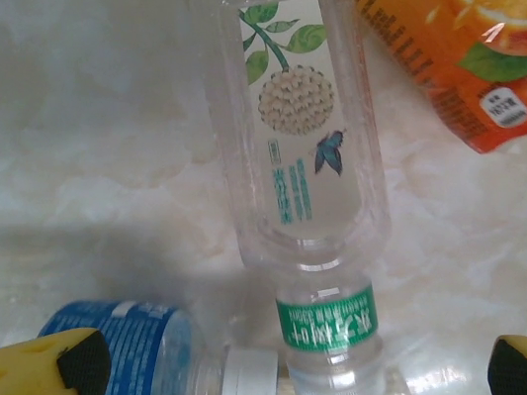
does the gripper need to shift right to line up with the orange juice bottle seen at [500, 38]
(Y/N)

Y.

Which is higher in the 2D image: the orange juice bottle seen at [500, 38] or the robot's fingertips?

The orange juice bottle seen at [500, 38].

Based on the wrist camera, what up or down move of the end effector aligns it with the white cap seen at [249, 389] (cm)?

down 5.4

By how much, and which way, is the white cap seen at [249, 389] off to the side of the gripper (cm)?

left 1.9

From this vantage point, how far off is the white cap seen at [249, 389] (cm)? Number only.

14.7

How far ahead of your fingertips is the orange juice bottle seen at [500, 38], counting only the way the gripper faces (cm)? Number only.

6.9

